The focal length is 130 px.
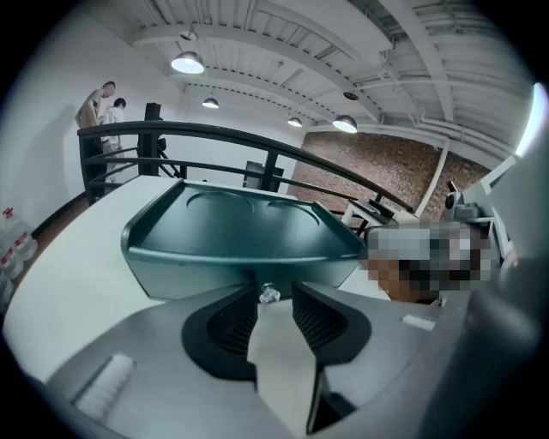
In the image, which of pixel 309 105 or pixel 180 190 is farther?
pixel 309 105

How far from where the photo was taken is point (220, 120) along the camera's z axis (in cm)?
374.1

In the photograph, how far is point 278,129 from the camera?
4.48 metres

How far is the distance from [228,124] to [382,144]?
15.828ft

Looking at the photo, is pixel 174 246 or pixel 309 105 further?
pixel 309 105

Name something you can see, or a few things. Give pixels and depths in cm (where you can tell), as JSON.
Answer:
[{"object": "small shiny metal catch", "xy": [268, 294]}, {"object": "box", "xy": [240, 232], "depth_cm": 12.1}]

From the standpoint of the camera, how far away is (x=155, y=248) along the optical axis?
0.07 metres

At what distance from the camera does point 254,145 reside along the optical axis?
718 millimetres

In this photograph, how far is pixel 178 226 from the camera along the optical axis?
0.10 metres

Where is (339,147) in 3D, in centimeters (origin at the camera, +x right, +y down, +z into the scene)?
(201.4, -222.3, 352.2)

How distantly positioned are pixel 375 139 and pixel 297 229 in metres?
4.06

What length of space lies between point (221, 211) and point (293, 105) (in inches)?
217.16

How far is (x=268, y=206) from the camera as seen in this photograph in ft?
0.61

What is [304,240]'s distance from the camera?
0.454 ft

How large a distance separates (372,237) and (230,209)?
0.16 meters

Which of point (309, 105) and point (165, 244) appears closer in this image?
point (165, 244)

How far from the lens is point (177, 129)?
53.0 cm

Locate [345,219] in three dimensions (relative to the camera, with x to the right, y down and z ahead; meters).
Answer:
(0.633, 0.012, 1.083)
